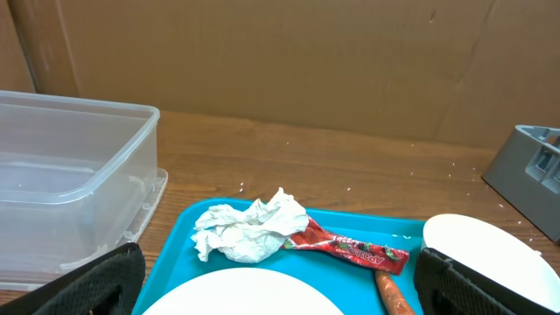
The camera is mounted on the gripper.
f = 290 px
Prompt: how do i move the hand so it points straight at the plate at (254, 293), left/right and up/down
Answer in a sentence.
Response: Translate 2.3 centimetres left and 14.1 centimetres down.

Prompt: How far is the napkin at (249, 229) laterally from where the fingertips are? Tell me briefly.
Response: Maybe 3.0 centimetres left.

Prompt: How far does the hand have to reach forward to get level with the napkin at (249, 229)? Tell me briefly.
Response: 14.7 centimetres in the pointing direction.

Prompt: How far must you still advance to be level with the plate at (254, 293)? Tell me briefly.
Response: 9.8 centimetres in the pointing direction.

